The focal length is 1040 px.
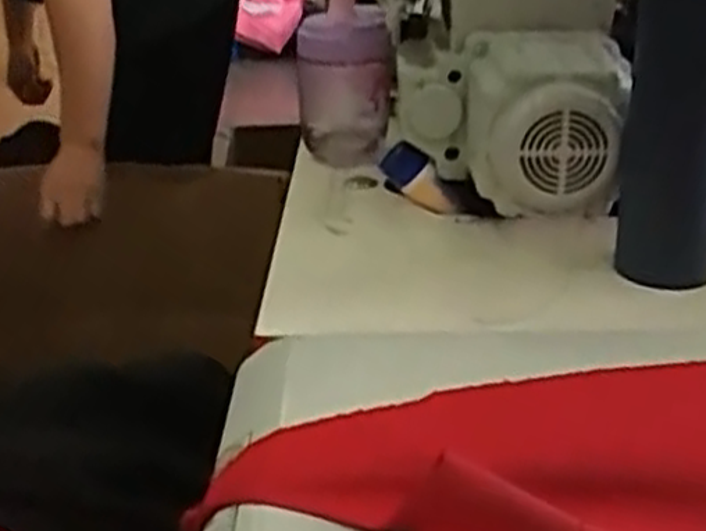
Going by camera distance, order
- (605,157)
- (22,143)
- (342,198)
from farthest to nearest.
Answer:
(22,143), (342,198), (605,157)

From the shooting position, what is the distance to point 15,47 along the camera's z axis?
2004 mm

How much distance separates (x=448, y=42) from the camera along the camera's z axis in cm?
83.1

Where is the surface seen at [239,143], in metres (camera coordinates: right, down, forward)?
(-0.241, -0.258, 2.189)

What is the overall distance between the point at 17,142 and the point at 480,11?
1831 millimetres

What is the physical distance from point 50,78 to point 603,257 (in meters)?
1.564

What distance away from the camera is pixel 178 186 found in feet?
4.927

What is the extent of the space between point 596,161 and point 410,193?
0.574ft

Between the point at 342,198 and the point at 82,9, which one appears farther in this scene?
the point at 82,9

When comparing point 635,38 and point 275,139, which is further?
point 275,139

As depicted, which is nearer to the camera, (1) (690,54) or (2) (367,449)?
(2) (367,449)

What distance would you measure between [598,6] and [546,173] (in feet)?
0.591

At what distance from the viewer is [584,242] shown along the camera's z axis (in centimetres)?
77.3

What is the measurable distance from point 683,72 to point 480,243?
19.6 cm

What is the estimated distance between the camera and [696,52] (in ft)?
2.400

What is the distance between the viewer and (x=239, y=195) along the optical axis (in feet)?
4.810

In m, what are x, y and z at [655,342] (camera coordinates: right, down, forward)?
(0.165, 0.042, 0.575)

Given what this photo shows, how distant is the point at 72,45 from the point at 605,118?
86.5cm

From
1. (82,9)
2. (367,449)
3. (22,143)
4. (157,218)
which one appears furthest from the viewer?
(22,143)

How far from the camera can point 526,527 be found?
411mm

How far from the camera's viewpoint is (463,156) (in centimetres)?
79.9

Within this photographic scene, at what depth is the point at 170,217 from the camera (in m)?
1.517

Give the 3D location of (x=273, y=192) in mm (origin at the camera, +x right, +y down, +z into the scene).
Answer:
(-113, -103, 1455)
